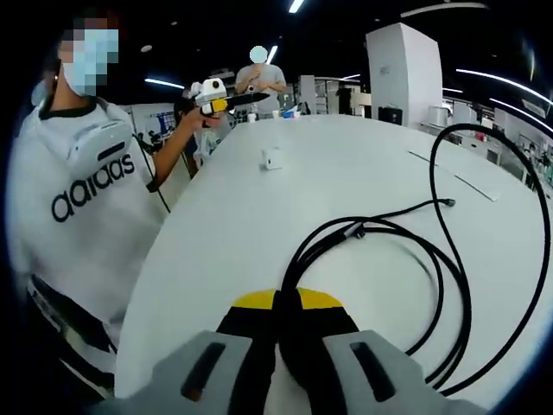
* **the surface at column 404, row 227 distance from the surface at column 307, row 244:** 11 centimeters
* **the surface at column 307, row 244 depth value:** 16 centimeters
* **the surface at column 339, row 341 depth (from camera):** 6 centimeters
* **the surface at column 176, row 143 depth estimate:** 45 centimeters
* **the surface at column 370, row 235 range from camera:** 16 centimeters
